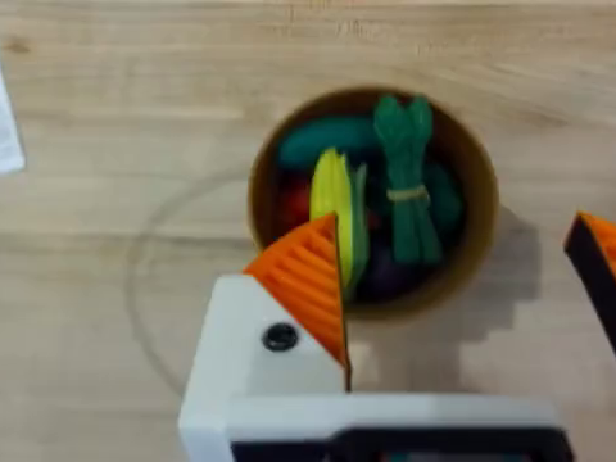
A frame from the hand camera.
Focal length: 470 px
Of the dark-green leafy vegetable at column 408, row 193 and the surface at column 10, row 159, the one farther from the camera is the surface at column 10, row 159.
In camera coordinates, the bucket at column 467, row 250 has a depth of 28 cm.
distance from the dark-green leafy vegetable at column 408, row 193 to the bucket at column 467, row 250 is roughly 5 cm
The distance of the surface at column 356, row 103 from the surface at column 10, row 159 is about 30 cm.
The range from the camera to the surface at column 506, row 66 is 37 cm.
